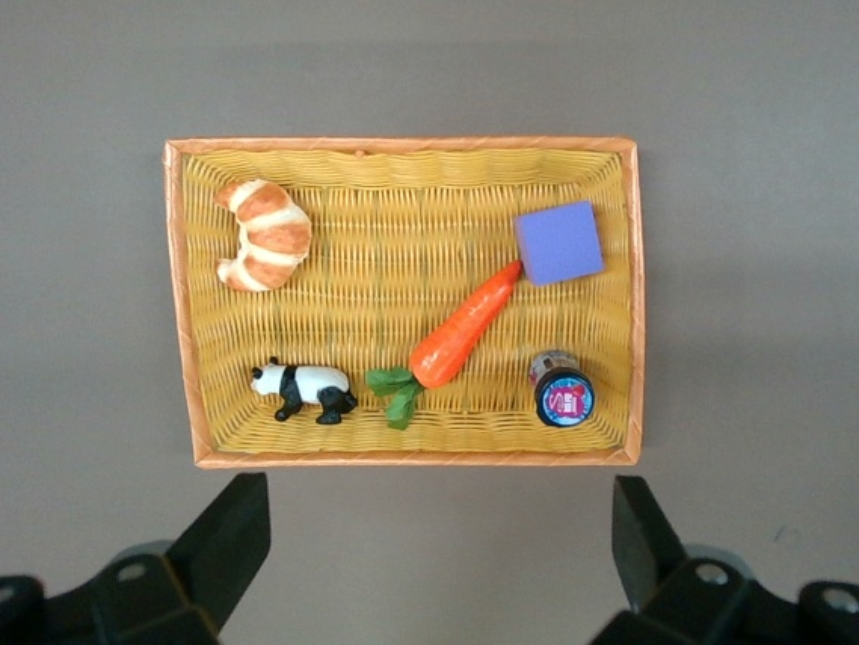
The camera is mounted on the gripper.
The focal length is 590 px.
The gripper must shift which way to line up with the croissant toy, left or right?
left
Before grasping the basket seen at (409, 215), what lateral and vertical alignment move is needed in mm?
53 to the left, then 97 up
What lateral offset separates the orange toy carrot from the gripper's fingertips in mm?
23 to the left
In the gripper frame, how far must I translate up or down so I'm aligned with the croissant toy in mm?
84 up
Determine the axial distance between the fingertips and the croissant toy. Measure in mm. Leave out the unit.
342
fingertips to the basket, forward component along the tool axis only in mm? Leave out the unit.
390
